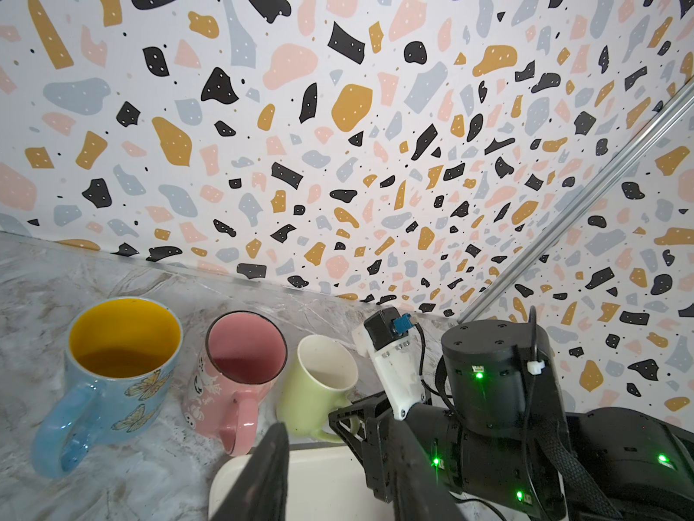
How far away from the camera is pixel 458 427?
0.23 metres

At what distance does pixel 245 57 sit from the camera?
14.57 inches

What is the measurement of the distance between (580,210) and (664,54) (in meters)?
0.29

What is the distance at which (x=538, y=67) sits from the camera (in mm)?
506

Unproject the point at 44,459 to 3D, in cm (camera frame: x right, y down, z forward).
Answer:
(-21.8, 13.3, 19.7)

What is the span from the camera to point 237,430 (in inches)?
9.88

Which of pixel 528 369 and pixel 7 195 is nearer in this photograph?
pixel 528 369

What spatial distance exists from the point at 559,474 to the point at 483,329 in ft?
0.30

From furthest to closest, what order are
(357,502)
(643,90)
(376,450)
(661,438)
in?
(643,90) > (357,502) > (376,450) > (661,438)

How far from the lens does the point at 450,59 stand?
1.484 feet

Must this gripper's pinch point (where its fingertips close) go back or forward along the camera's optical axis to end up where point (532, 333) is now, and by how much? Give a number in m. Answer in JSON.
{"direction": "forward", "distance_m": 0.107}

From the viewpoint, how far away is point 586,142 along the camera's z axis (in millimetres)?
642

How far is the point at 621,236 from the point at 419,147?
1.759ft

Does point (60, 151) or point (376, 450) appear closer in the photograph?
point (376, 450)

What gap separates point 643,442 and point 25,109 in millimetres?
629

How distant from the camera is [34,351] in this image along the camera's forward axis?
0.990 feet

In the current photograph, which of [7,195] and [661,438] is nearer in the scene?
[661,438]

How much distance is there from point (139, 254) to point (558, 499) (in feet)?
1.92

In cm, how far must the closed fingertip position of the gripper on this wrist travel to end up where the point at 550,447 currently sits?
16.7

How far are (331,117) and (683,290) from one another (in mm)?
745

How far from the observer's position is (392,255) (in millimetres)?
669

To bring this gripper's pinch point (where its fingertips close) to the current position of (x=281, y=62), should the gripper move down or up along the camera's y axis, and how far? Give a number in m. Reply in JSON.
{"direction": "up", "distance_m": 0.292}

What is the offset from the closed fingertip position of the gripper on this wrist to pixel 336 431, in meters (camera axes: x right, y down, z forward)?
(-0.009, 0.127, 0.232)

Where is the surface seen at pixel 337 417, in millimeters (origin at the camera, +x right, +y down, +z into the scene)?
(-12, 168, 325)

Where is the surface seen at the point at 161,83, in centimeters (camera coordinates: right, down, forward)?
(-22.5, -20.0, 35.8)

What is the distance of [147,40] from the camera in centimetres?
33.1

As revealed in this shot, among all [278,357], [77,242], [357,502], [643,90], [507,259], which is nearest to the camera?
[278,357]
